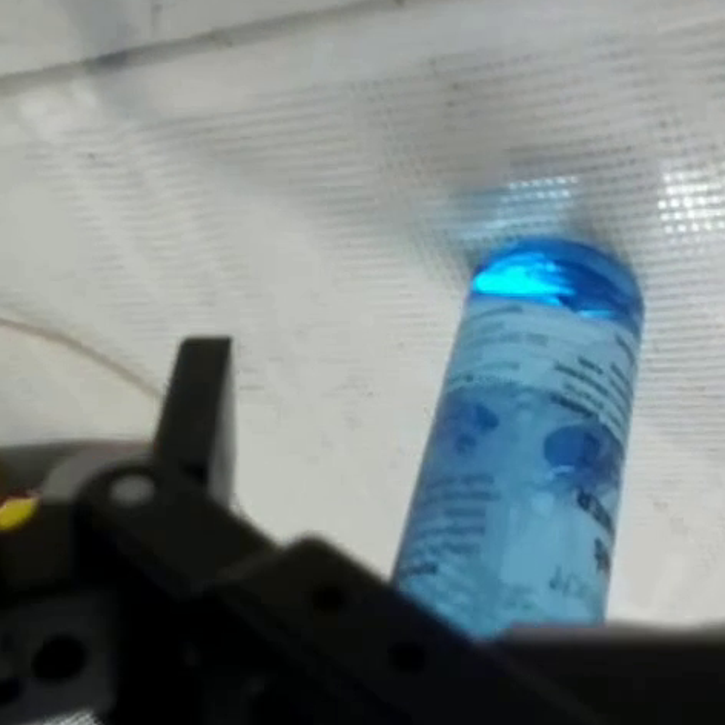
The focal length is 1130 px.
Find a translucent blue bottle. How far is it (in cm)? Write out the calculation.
Position in the image: (515, 506)
Edge pixels: (433, 426), (624, 452)
Apparent size = √((624 - 433)² + (452 - 426)²) = 193 px
Real size ≈ 3.0 cm
Depth = focal length · real size / apparent size = 1130 · 3.0 / 193 = 17.6 cm
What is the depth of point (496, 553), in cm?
15.9
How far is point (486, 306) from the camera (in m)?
0.194
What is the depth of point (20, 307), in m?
0.260
